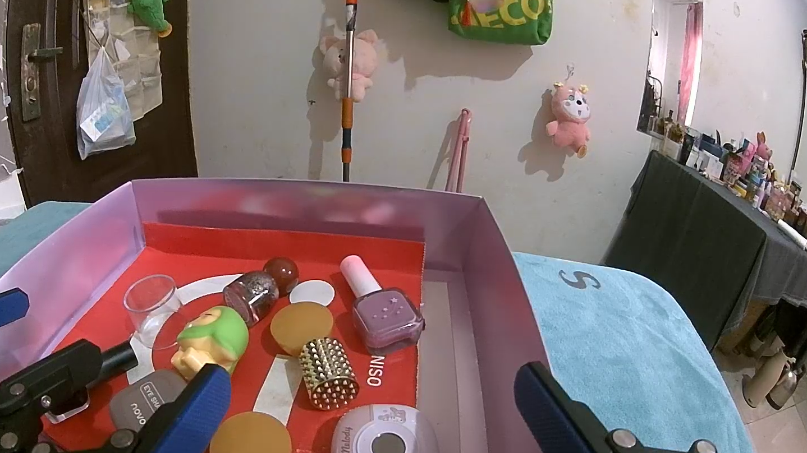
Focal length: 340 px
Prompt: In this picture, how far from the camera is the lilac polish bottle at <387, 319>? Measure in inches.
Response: 7.8 in

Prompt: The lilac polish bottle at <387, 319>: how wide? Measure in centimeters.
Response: 3.4 cm

